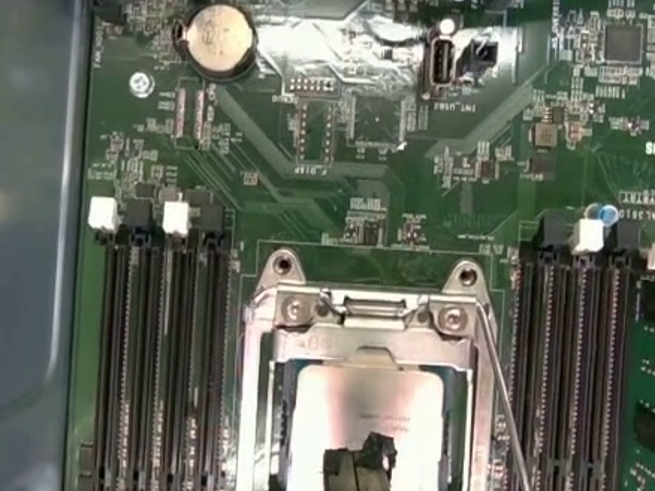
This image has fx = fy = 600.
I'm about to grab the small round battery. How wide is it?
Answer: The span of the small round battery from edge to edge is 2.2 cm.
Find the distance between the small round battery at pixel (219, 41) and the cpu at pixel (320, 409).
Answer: Measured in 3D, the distance from the small round battery to the cpu is 11.3 cm.
